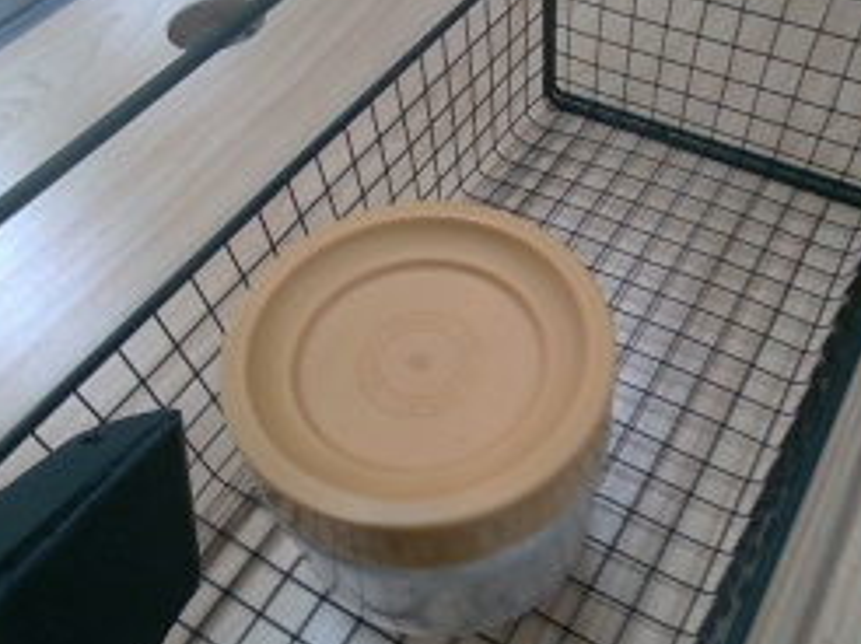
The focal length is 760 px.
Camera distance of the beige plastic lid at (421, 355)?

Approximately 15.7cm

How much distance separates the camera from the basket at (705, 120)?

Approximately 31.8cm

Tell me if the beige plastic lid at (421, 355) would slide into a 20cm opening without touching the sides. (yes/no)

Yes

